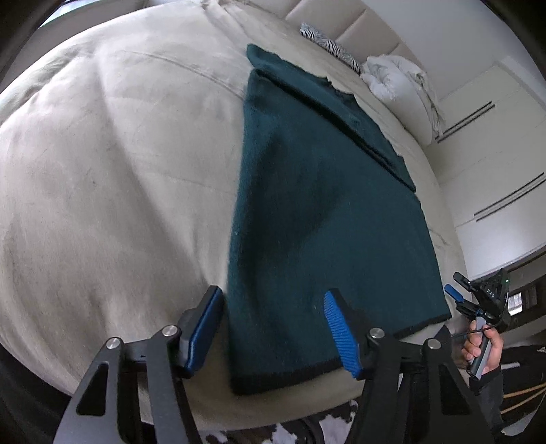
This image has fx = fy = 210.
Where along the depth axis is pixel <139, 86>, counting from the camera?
I'd estimate 13.3 centimeters.
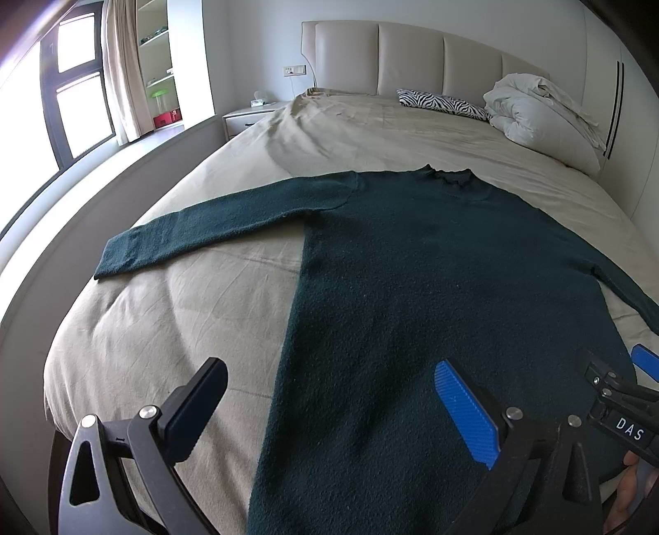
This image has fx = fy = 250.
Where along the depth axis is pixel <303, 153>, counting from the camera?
I'd estimate 53.9 centimeters.
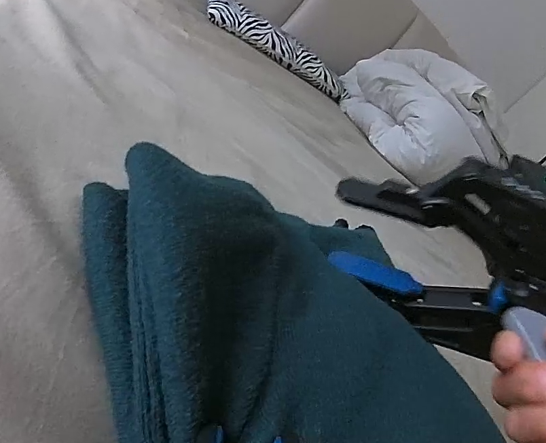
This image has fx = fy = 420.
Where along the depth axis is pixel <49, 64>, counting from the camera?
I'd estimate 23.6 centimeters.
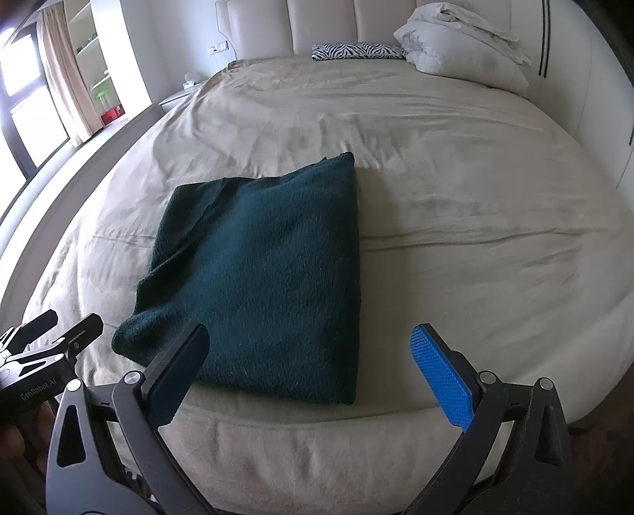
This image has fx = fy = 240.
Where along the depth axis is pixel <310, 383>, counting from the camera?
I'd estimate 19.4 centimeters.
